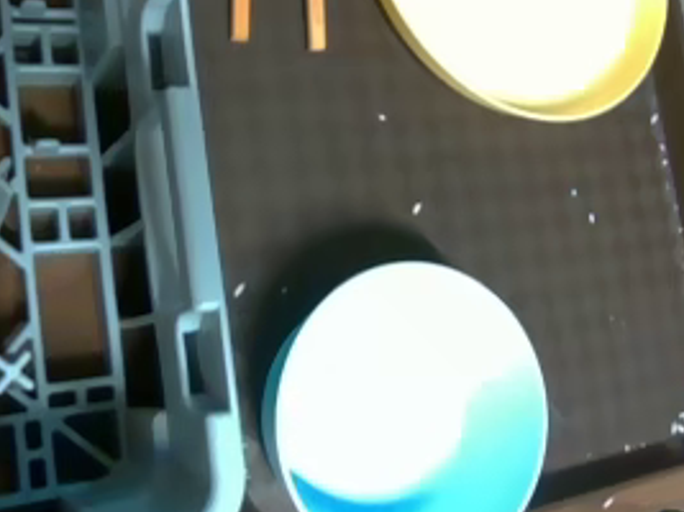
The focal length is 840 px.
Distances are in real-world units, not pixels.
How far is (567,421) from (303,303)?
0.490 ft

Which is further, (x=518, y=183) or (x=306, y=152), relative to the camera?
(x=518, y=183)

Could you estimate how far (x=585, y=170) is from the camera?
435 millimetres

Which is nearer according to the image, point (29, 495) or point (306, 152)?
point (29, 495)

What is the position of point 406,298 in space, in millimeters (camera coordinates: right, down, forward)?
(25, 17, 341)

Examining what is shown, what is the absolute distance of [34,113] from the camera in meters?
0.31

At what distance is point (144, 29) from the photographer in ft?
0.84

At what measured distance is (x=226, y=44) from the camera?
1.161ft

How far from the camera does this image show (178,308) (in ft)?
0.81

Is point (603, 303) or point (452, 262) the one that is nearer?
point (452, 262)

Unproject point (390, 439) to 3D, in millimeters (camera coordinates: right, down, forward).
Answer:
(20, 79, 360)

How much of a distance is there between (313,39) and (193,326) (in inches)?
6.91

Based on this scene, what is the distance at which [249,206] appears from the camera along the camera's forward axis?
34.8 cm

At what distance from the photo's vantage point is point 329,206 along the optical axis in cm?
36.5

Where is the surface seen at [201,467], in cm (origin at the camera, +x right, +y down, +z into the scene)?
(-4.1, 6.0, 23.6)

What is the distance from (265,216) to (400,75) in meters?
0.10

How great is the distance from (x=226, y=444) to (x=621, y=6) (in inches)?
13.59

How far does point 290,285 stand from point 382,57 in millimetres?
118

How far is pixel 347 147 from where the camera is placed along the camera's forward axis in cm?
37.3

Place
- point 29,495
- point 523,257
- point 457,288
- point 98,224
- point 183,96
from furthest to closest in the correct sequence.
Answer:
1. point 523,257
2. point 457,288
3. point 98,224
4. point 29,495
5. point 183,96

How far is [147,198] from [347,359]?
0.12m

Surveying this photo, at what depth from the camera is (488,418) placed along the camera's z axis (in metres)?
0.36

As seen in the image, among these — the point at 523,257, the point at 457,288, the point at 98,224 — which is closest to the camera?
the point at 98,224
